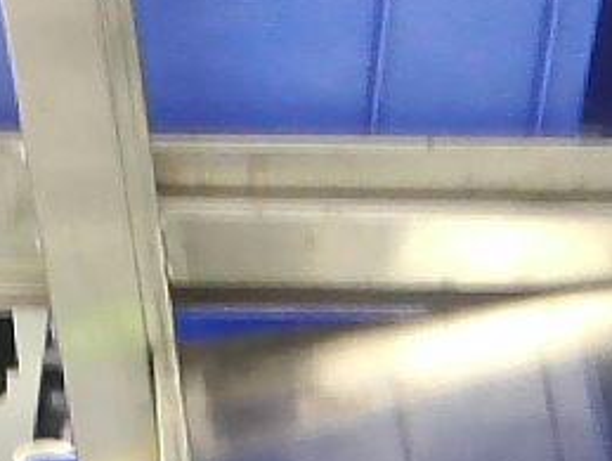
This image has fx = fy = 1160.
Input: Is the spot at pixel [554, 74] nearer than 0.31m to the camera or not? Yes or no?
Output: No.
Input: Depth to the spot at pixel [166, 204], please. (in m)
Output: Roughly 0.629m.
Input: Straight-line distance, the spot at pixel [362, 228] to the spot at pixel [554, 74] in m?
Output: Roughly 0.158m.
